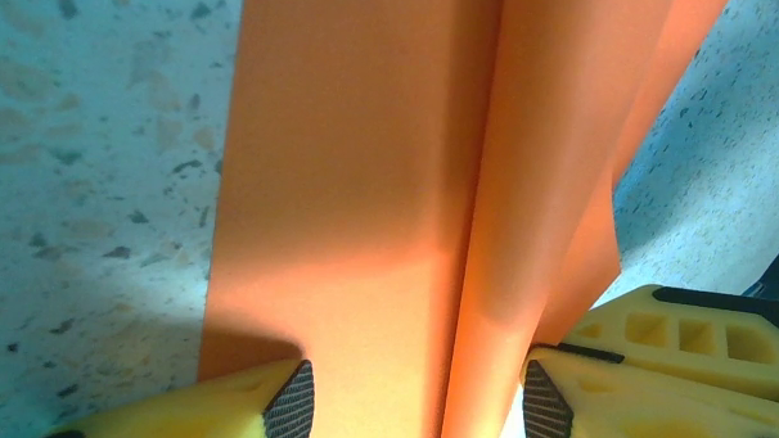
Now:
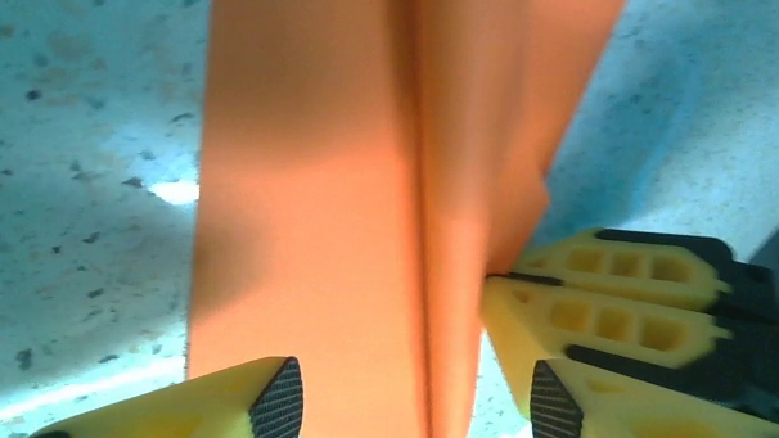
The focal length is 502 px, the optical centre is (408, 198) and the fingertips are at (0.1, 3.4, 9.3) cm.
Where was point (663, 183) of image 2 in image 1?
[690, 197]
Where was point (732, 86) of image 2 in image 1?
[767, 95]
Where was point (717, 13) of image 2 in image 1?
[773, 18]
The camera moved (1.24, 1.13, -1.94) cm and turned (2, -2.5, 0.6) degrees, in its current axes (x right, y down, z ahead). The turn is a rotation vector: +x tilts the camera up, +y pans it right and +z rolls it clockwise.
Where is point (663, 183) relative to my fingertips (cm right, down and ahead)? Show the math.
Match in image 1: (690, 197)
Lens distortion: small
Without the rotation = (690, 197) rotated by (-2, 2.5, -0.6) degrees = (720, 212)
Shift in x = 720 − 663 = 57 px
Pixels from centre = 720 − 408 = 312 px
Depth = (focal length × move right − pixels from centre × move ahead) / shift = (502 × 1.24 − 312 × (-1.94)) / 57 = (622.48 − (-605.28)) / 57 = 1227.76 / 57 = 21.5 cm
Right of the camera = (x − centre x) × depth / focal length = (663 − 408) × 21.5 / 502 = 10.9 cm
Down from the camera = (y − centre y) × depth / focal length = (183 − 198) × 21.5 / 502 = -0.6 cm
Offset = (right, down, depth) − fingertips = (10.9, -0.6, 21.5) − (0.1, 3.4, 9.3) = (10.8, -4.0, 12.2) cm
Would the fingertips close on that exact spot? no
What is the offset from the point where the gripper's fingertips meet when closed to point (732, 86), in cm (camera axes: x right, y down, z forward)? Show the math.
Match in image 1: (767, 95)
Lens distortion: small
Without the rotation = (767, 95) rotated by (-2, 2.5, -0.6) degrees = (798, 106)
Shift in x = 798 − 732 = 66 px
Pixels from centre = 798 − 408 = 390 px
Depth = (focal length × move right − pixels from centre × move ahead) / shift = (502 × 1.24 − 390 × (-1.94)) / 66 = (622.48 − (-756.6)) / 66 = 1379.08 / 66 = 20.9 cm
Right of the camera = (x − centre x) × depth / focal length = (732 − 408) × 20.9 / 502 = 13.5 cm
Down from the camera = (y − centre y) × depth / focal length = (86 − 198) × 20.9 / 502 = -4.7 cm
Offset = (right, down, depth) − fingertips = (13.5, -4.7, 20.9) − (0.1, 3.4, 9.3) = (13.4, -8.1, 11.6) cm
Would the fingertips close on that exact spot? no
